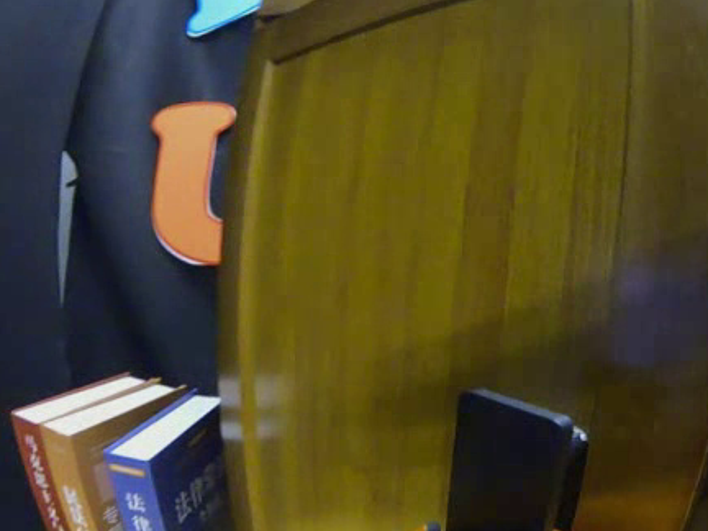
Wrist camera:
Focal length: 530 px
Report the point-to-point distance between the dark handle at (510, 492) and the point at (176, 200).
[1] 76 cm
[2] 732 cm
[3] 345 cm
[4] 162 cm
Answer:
1
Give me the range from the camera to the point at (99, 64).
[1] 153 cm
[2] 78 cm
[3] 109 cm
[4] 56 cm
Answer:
2
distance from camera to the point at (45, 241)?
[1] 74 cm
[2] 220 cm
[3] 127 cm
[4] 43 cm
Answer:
1
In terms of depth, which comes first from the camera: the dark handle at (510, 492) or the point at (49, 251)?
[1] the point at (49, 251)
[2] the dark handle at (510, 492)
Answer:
2
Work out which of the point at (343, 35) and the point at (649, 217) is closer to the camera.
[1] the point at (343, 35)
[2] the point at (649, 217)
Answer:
2
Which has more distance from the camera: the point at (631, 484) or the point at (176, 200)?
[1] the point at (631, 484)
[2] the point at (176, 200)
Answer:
2
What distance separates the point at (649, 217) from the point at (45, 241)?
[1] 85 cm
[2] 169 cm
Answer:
1
